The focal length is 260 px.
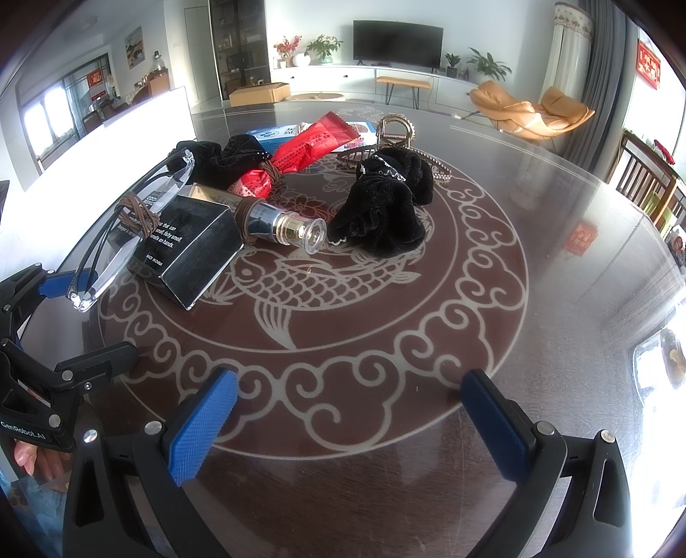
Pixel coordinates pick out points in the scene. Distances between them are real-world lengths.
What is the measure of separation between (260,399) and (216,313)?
2.18 inches

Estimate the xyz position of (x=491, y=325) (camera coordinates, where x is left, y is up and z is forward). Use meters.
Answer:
(-0.078, -0.016, 0.127)

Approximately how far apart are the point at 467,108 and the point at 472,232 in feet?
8.269

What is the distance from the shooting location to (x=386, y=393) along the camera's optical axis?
0.108m

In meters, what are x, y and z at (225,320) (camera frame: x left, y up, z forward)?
(0.064, -0.013, 0.129)

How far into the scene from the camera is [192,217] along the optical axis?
133 millimetres

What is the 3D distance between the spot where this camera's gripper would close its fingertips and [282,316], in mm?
43

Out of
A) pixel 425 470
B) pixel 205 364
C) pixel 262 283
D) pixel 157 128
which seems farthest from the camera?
pixel 157 128

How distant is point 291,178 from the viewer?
8.36 inches

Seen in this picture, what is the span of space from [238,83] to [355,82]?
1550 mm

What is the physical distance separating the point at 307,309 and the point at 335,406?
51 millimetres

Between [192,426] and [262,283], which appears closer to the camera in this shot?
[192,426]

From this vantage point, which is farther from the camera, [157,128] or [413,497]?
[157,128]

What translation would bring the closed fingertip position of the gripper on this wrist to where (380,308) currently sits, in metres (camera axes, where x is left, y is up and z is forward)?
(-0.016, 0.029, 0.004)

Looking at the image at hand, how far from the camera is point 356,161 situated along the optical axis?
0.739 ft

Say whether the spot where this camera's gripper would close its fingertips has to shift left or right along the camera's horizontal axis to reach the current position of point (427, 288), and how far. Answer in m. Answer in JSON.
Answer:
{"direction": "right", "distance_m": 0.043}

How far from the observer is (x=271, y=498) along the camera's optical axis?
0.262 feet

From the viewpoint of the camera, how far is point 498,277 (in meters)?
0.147

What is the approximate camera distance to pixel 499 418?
0.235 feet

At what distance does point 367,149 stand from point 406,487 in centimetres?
24.9

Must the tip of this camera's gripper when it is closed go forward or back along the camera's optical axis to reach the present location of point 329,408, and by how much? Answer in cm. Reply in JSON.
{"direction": "back", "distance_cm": 2.5}

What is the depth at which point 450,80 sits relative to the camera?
1.637 meters

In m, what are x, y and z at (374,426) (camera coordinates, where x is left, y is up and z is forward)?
(-0.011, -0.055, 0.100)

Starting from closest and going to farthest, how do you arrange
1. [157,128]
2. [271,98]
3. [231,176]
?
[231,176] < [157,128] < [271,98]

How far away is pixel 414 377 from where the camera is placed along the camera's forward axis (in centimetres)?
11.2

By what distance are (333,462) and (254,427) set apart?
37mm
